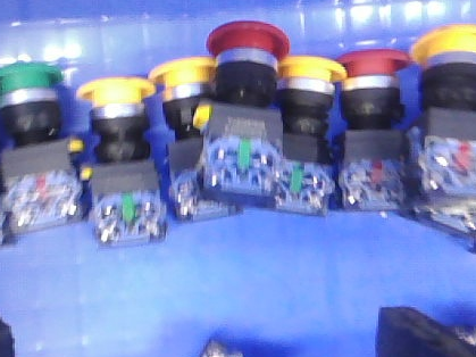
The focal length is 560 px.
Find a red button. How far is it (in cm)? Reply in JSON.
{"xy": [257, 34], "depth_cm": 24.3}
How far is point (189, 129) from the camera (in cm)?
26.5
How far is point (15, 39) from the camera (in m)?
0.29
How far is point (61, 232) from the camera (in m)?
0.29
